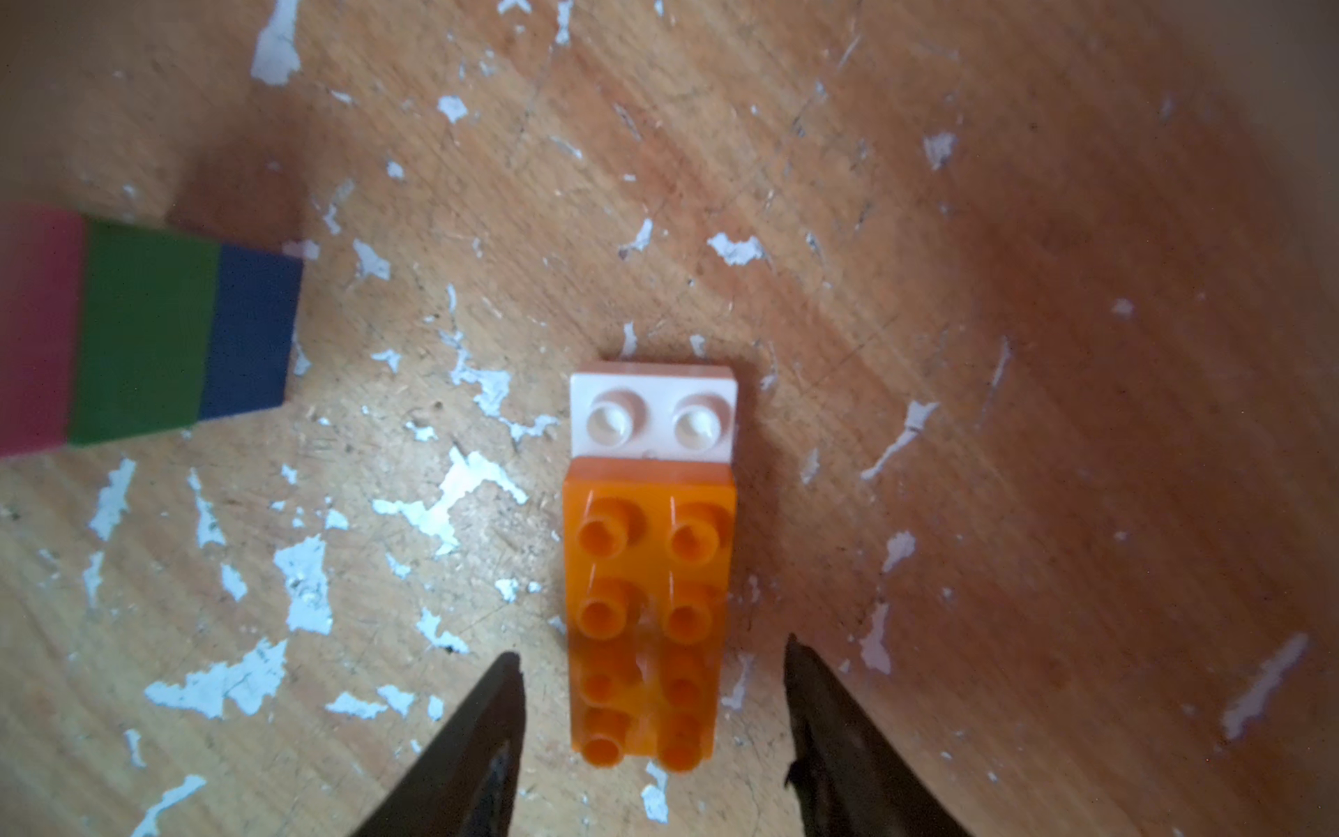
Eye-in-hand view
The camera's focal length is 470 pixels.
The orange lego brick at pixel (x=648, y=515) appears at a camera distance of 8.6 centimetres.
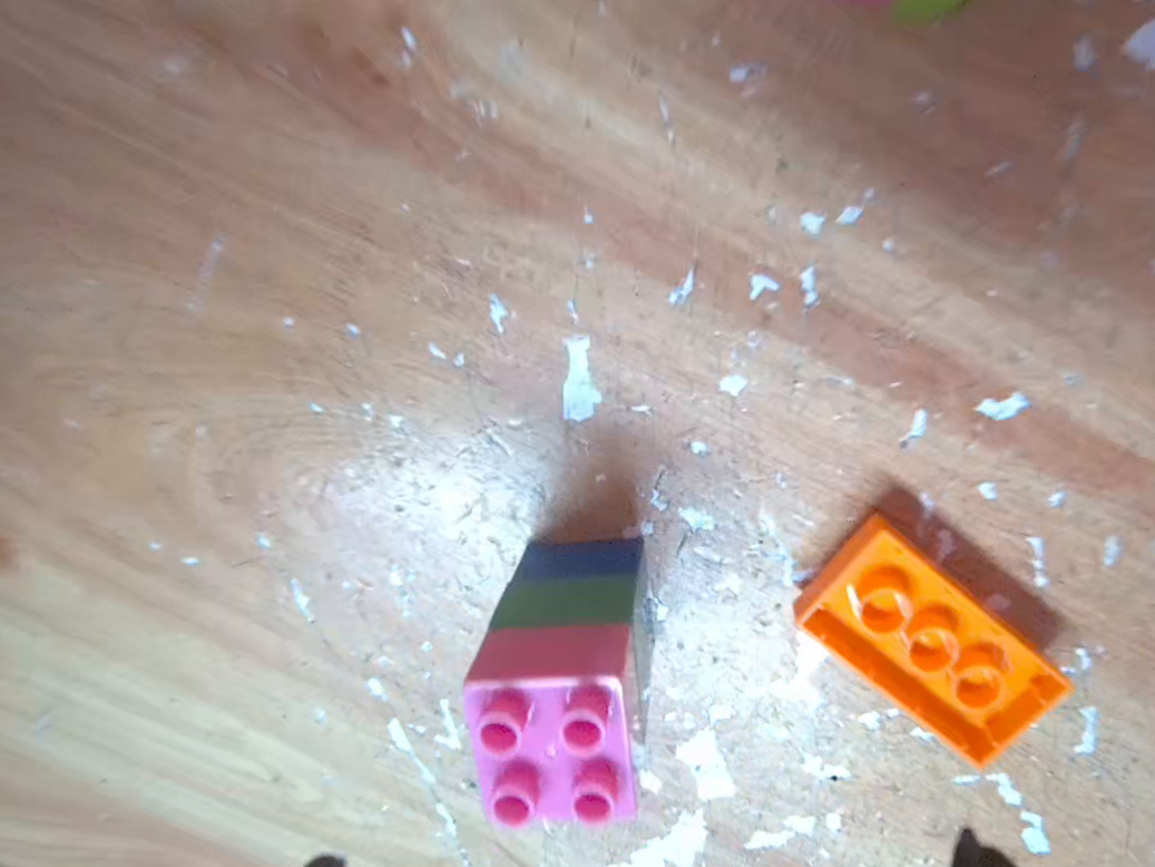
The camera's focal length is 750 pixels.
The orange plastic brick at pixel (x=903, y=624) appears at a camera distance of 18.6 centimetres.
